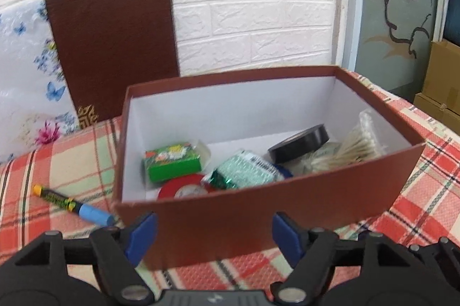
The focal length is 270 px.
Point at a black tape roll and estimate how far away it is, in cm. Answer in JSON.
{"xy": [300, 140], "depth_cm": 27.5}
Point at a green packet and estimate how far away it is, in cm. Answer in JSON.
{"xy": [173, 161], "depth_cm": 28.7}
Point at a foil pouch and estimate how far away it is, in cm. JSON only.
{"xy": [243, 171], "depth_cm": 25.3}
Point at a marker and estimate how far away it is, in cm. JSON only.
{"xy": [72, 204], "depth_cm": 26.5}
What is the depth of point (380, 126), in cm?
24.9
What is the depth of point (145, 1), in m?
0.366
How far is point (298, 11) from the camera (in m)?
0.531
